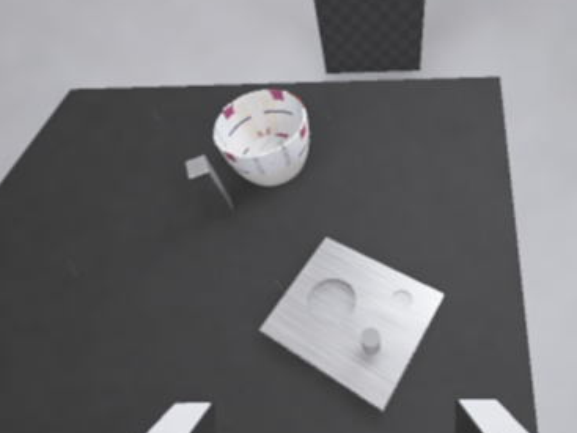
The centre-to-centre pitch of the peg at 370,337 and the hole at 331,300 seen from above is 2.2 inches.
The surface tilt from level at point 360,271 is 0 deg.
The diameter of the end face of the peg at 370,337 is 0.6 inches.
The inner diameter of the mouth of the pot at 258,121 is 4.1 inches.
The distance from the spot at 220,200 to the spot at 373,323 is 8.5 inches.
